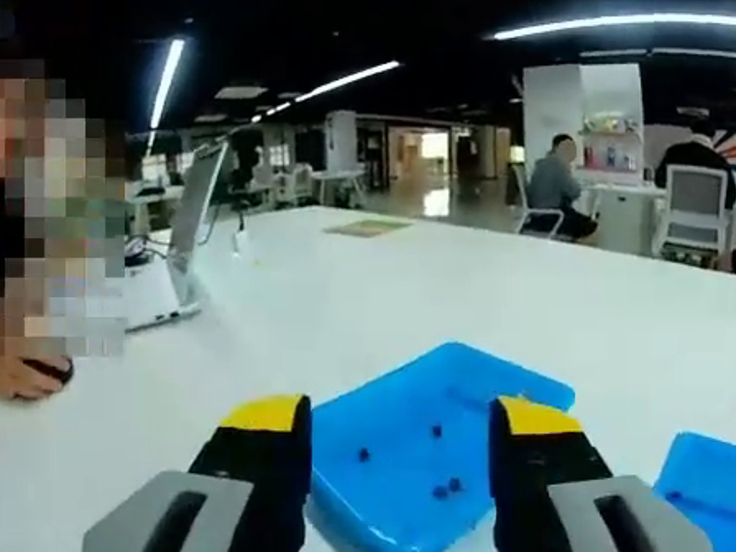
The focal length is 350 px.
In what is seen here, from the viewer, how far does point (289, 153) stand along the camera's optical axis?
16.364 ft

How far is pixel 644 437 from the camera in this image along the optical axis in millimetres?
193

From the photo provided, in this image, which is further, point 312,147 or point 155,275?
point 312,147

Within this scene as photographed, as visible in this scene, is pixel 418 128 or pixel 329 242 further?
pixel 418 128

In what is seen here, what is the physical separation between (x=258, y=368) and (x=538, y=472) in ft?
1.125

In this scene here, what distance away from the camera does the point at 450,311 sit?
474 mm

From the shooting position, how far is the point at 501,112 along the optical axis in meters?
4.187

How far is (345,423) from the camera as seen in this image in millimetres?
232

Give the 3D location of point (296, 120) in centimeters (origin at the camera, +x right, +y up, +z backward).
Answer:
(-112.5, 232.0, -482.4)

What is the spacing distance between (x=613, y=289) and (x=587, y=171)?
3345mm

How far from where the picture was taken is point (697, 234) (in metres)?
1.434

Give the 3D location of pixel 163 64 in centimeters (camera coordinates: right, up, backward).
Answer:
(-277.9, 263.4, -334.9)

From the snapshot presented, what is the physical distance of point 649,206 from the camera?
200.7 centimetres

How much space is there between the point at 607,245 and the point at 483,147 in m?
2.539

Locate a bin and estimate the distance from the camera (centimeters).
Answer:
(432,457), 23.0 centimeters

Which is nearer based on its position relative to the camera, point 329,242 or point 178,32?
point 329,242

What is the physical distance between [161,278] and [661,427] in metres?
0.796

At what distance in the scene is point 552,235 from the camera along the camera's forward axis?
2.288 m
